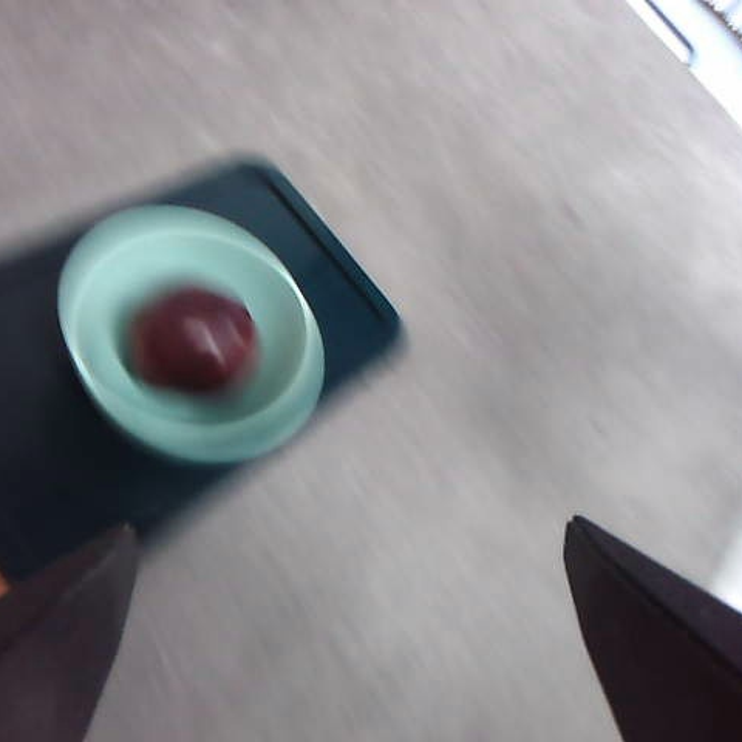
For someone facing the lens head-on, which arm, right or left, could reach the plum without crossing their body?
Right
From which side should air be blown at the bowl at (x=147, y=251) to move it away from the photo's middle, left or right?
Right
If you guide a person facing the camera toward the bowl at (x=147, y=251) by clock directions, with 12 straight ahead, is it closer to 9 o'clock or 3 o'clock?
3 o'clock
